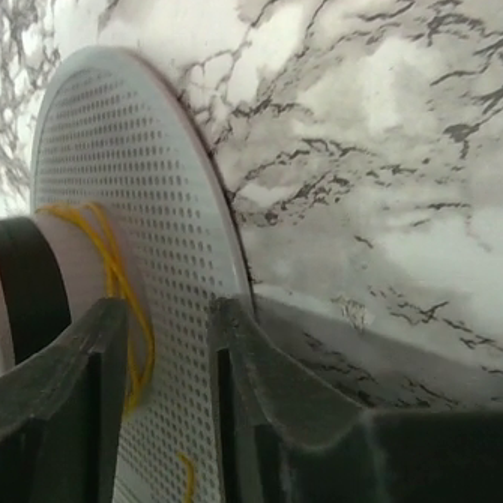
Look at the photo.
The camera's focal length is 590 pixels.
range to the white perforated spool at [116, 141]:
21 cm.
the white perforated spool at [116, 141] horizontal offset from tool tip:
2 cm left.
